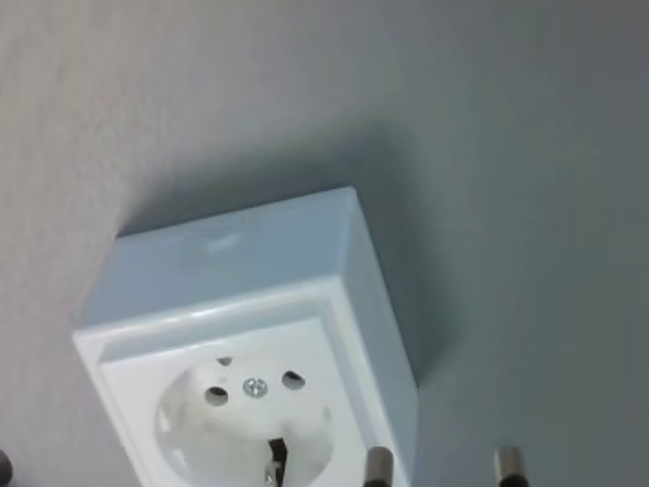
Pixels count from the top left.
[request] Estimate, in the real 3D scene, the distance from pixel (449,440) to pixel (591,475). (Unit: metres) Return JSON.
[reply] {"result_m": 0.042}
[request] How far is pixel (125,41) from where the picture was taken, in metres? Return JSON.
[reply] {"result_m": 0.266}
[request] Which one's further back, pixel (449,440) or pixel (171,274)? Return JSON.
[reply] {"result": "pixel (449,440)"}
[request] What's the depth to pixel (591,475), in metres? Return JSON.
[reply] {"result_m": 0.308}
[request] Give me the direct distance from pixel (414,144) to pixel (646,15). (Unit: metres) Return JSON.
[reply] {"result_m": 0.060}
